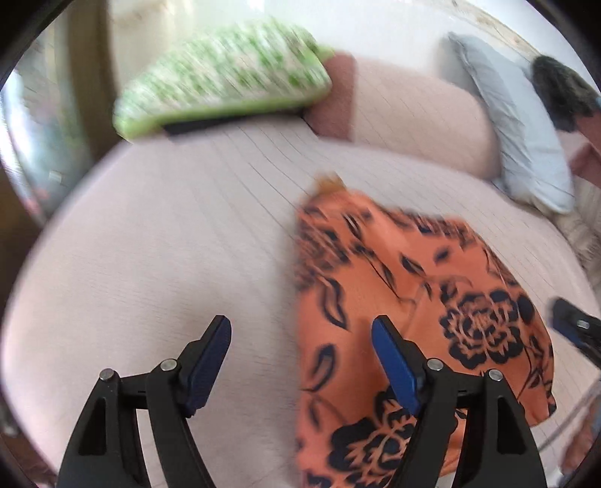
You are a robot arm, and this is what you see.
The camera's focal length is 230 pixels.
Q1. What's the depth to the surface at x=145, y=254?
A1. about 9.7 inches

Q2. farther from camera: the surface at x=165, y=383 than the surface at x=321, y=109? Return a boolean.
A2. false

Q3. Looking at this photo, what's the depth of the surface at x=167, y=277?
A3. about 9.0 inches

